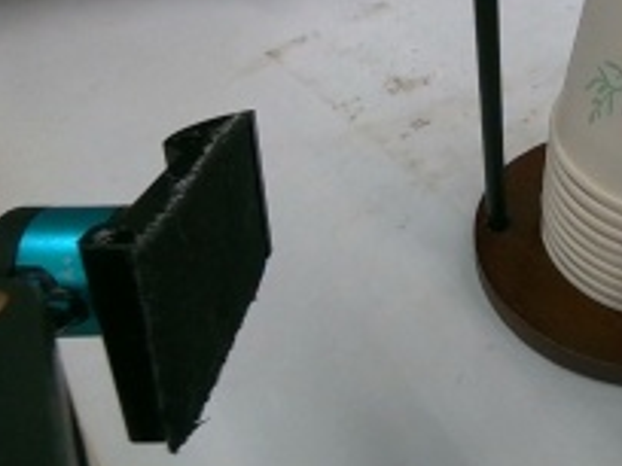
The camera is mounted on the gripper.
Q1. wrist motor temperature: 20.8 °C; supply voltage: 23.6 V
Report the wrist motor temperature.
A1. 20.8 °C

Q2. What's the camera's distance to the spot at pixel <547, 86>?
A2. About 288 mm from the camera.

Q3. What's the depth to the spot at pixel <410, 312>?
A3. 222 mm or so.

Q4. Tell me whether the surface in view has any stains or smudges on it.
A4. Yes, it has some.

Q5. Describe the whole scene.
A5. A black padded gripper finger with a teal metallic part reaches in from the left over a whitish, smudged surface. On the right, a stack of pale cups sits on a round dark brown base with a thin black rod rising from it.

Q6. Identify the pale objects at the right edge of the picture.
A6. They are a stack of nested paper cups.

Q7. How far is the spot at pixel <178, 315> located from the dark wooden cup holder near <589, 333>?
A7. 148 mm

